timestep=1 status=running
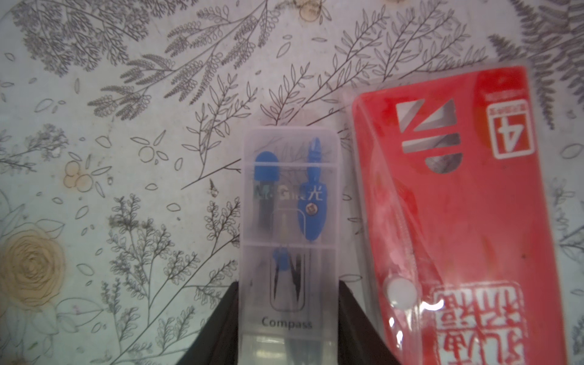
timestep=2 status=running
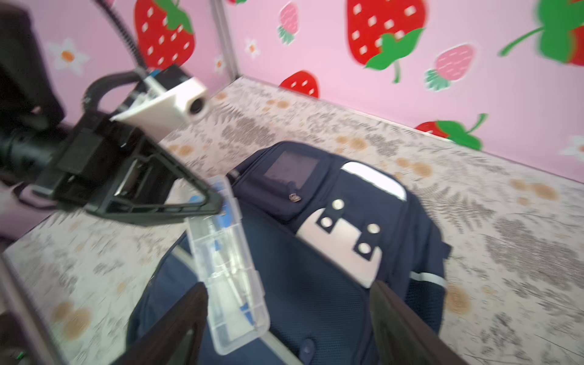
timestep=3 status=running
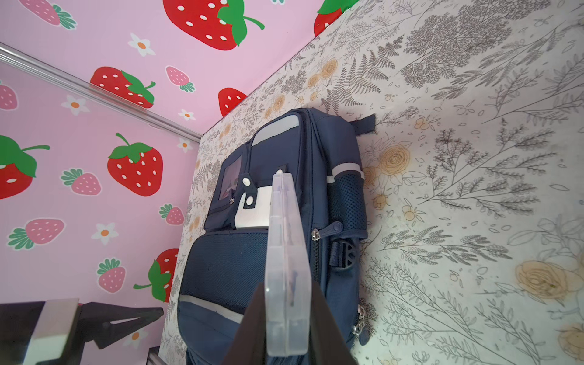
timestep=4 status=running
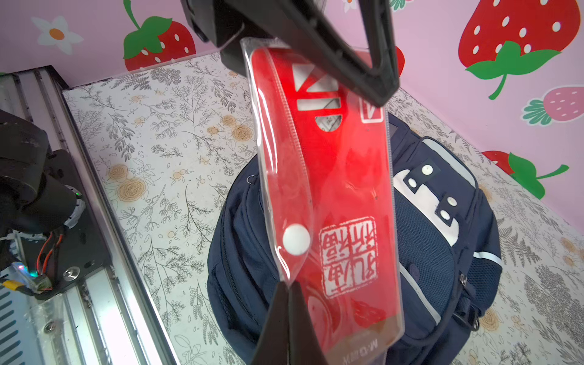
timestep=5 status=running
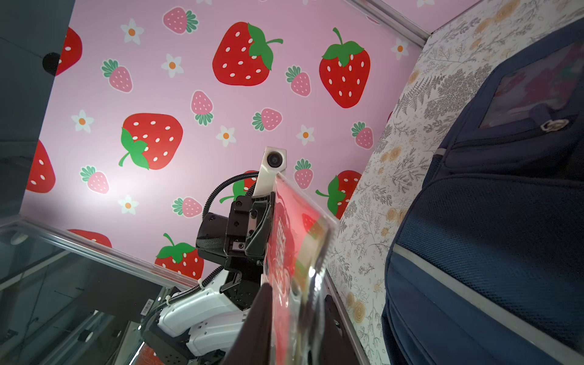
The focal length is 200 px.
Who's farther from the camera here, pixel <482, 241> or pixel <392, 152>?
Pixel <392, 152>.
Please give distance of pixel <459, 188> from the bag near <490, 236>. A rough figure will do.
Approximately 5 cm.
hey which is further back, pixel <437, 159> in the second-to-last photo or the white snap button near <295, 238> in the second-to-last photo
Pixel <437, 159> in the second-to-last photo.
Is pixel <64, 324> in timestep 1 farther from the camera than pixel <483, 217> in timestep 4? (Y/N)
N.
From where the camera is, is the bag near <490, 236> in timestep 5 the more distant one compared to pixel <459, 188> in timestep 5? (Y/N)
N.
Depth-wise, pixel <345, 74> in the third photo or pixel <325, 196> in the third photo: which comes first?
Pixel <325, 196> in the third photo.
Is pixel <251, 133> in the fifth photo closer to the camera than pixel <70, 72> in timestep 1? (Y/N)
N.
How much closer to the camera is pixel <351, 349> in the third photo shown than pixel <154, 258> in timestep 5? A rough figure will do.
46 cm.
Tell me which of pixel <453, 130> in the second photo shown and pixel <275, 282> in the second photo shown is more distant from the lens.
Pixel <453, 130> in the second photo shown.
